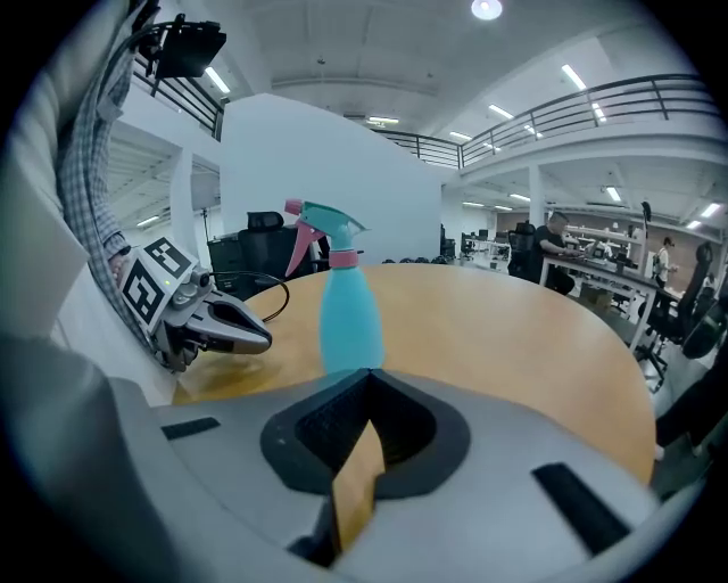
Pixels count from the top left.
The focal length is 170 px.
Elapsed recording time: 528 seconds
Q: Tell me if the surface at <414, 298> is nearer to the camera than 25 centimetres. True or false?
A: false
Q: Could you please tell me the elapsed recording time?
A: 528 seconds
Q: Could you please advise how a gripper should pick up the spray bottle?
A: Please grip it gently around the body, keeping it upright and avoiding the trigger.
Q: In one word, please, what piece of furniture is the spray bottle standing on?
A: Table
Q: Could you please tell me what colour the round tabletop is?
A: The round tabletop is a light wood brown.
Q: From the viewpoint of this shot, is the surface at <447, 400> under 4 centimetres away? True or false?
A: false
